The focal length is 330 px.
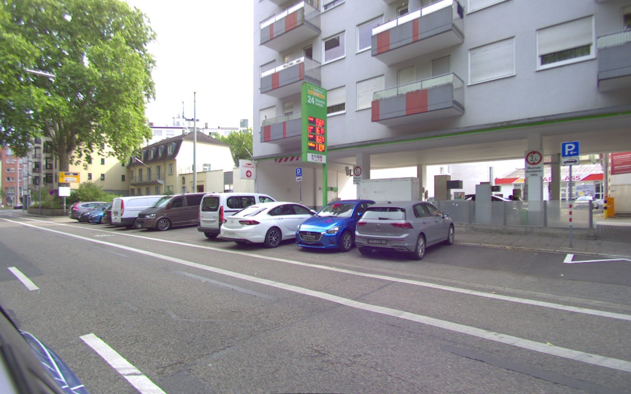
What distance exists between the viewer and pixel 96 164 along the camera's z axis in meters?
56.2

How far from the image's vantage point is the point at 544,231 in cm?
1134

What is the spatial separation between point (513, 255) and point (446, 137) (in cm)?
636

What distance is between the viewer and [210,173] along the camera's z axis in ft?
141

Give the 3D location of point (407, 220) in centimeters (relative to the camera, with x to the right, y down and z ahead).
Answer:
(240, 58, 811)

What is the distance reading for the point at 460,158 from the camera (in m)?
19.8

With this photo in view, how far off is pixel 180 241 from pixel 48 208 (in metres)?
37.3

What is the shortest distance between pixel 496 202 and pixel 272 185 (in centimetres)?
1411

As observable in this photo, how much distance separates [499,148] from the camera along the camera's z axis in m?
16.2

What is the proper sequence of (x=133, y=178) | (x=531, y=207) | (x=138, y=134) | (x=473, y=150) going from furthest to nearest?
(x=133, y=178) → (x=138, y=134) → (x=473, y=150) → (x=531, y=207)

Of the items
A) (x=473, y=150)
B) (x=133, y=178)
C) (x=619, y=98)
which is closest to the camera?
(x=619, y=98)

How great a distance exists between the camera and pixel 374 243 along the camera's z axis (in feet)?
27.4

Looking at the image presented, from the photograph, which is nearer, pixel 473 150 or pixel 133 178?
pixel 473 150

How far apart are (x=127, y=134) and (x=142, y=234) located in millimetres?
28827

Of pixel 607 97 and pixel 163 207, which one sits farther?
pixel 163 207

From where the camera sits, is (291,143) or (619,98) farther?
(291,143)

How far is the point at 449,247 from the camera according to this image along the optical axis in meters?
9.94

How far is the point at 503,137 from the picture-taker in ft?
43.5

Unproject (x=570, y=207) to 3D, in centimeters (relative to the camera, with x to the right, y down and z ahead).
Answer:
(716, 32, 904)

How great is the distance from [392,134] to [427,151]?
3.04 metres

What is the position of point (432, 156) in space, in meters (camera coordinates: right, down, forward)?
(7.00, -2.22, 18.82)

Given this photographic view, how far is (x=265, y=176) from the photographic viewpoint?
72.7 ft

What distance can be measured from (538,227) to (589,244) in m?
1.94
